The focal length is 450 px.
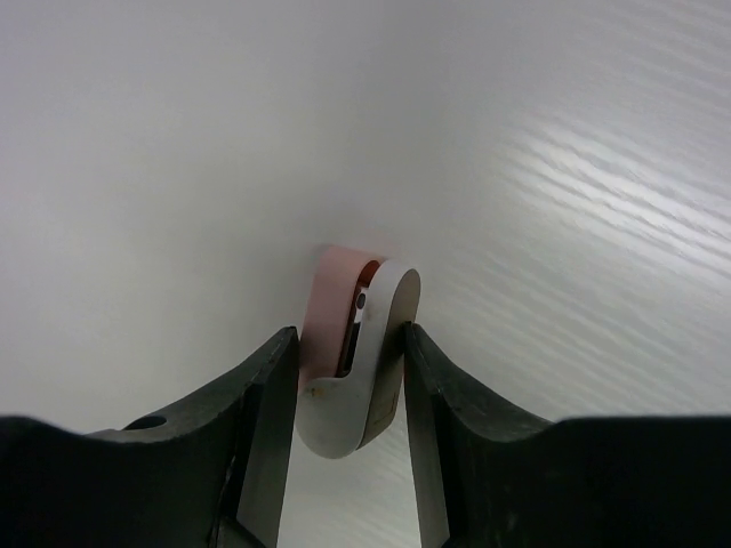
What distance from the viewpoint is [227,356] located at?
173 mm

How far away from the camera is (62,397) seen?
18.7 centimetres

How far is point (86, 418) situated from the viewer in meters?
0.186

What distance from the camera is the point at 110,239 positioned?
176 mm

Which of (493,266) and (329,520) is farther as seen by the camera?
(329,520)

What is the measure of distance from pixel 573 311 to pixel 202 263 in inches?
5.27

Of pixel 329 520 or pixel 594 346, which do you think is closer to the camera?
pixel 594 346

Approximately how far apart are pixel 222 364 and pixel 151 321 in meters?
0.033

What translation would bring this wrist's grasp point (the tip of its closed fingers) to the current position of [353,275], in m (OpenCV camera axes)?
(0.001, -0.020, -0.012)

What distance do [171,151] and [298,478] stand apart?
0.133m

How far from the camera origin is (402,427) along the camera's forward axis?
164 millimetres

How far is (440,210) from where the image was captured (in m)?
0.154

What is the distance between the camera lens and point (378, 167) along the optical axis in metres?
0.156

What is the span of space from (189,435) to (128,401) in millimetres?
144

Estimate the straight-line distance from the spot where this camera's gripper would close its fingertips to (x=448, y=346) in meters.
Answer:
0.035

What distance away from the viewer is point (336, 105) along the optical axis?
0.511 ft

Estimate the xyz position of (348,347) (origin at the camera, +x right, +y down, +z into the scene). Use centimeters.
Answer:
(-0.6, 2.2, 13.9)

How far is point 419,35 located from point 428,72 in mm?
12

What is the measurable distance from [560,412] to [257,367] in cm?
10.7

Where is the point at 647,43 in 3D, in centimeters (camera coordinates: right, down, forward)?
(8.6, -7.2, 13.8)

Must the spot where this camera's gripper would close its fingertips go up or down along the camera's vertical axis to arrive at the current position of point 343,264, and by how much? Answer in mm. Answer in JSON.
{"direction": "up", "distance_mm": 23}

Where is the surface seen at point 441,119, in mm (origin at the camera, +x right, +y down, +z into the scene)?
(25, -53, 150)

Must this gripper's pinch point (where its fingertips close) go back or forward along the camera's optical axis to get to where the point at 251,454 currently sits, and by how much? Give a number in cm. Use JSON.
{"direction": "back", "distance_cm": 6.7}

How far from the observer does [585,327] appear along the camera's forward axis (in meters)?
0.150
